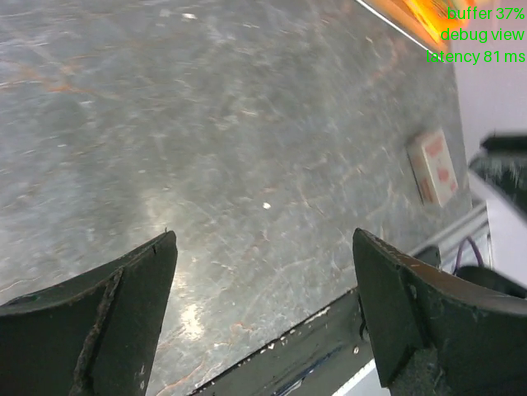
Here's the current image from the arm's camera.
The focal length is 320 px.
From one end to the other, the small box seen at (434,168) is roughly 0.118 metres.
